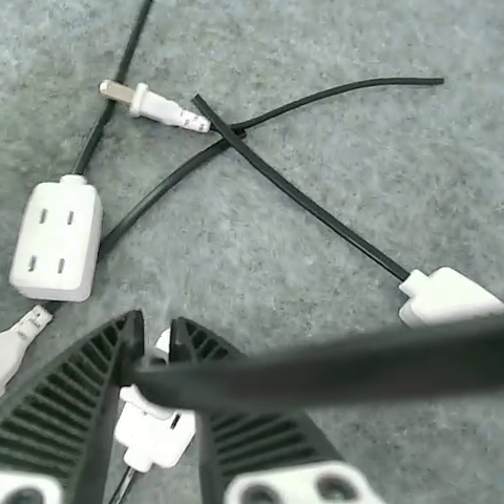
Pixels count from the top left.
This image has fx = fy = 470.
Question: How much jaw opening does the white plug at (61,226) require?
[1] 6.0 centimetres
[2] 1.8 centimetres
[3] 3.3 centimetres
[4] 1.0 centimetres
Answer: [3] 3.3 centimetres

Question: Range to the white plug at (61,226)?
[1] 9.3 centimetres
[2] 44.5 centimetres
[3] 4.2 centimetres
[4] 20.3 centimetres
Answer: [4] 20.3 centimetres

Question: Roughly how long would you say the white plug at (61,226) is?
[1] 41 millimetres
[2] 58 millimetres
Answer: [2] 58 millimetres

